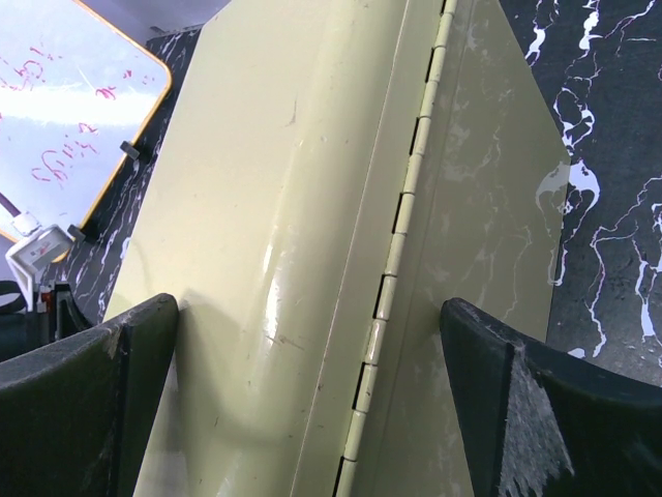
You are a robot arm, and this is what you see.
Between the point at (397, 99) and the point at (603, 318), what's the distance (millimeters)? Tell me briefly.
It's about 189 mm.
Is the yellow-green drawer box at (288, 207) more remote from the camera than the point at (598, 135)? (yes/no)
no
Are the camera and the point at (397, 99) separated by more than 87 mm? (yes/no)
yes
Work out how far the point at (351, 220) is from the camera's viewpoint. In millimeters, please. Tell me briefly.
Close to 118 mm.
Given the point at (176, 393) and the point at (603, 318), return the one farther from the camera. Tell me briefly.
The point at (603, 318) is further away.
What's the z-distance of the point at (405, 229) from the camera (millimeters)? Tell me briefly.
The point at (405, 229) sits about 128 mm away.
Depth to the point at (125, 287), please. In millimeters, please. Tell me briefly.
I'd estimate 197 mm.
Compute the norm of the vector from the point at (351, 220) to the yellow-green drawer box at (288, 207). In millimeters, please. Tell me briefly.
Somewhere around 17 mm.
